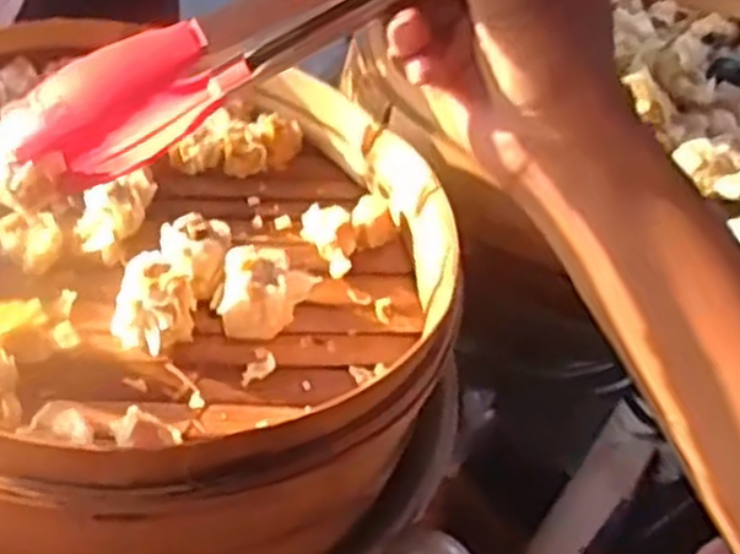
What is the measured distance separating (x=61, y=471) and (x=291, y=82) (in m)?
0.35

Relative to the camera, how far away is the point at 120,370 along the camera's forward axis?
18.14 inches

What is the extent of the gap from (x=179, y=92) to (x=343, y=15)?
3.07 inches

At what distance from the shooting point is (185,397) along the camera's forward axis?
45.6cm

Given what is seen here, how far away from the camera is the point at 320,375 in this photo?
1.615 feet

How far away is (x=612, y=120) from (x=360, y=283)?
0.687 feet

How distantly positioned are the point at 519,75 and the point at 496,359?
412 millimetres

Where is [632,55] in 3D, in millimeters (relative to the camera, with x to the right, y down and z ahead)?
(184, -163, 741)

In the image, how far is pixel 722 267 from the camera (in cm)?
39.4

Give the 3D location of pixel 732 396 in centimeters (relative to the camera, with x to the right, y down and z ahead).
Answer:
(13.3, 4.7, 39.0)

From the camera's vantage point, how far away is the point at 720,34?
2.817 ft

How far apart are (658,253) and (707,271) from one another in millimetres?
21

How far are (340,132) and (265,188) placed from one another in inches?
2.47

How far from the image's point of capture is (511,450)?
2.562ft

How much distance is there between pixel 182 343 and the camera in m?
0.49

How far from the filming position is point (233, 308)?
0.49 metres

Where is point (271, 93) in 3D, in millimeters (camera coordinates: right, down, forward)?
(-72, -128, 637)

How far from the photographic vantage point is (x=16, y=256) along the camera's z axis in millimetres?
488
